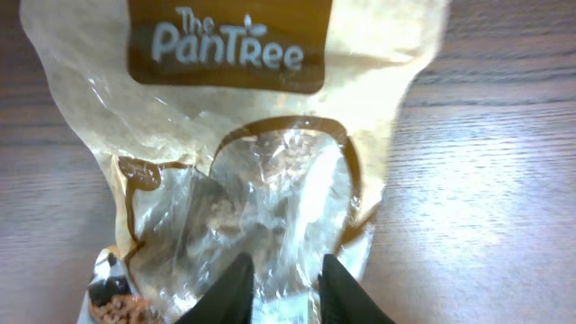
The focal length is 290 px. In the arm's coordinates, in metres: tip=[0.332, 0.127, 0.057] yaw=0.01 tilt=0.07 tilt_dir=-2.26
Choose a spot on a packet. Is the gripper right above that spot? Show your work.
Packet: pixel (229, 98)
Spot straight below the gripper: (290, 188)
Offset right in the picture ≈ -0.030 m
Offset up in the picture ≈ 0.038 m
Picture right, in the arm's axes = (cos(yaw), sin(yaw)) = (cos(0.01), sin(0.01)) = (1.000, 0.010)
Picture up, in the arm's axes = (-sin(yaw), cos(yaw)) = (-0.010, 1.000)
Move = offset right × picture right + offset up × picture up = -0.030 × (1.000, 0.010) + 0.038 × (-0.010, 1.000) = (-0.030, 0.038) m
Target = tip + move = (0.332, 0.127) + (-0.030, 0.038) = (0.302, 0.165) m
Distance to move = √((-0.030)² + 0.038²) = 0.048 m
Lined up (within 0.02 m)? 0.048 ≥ 0.02, so no
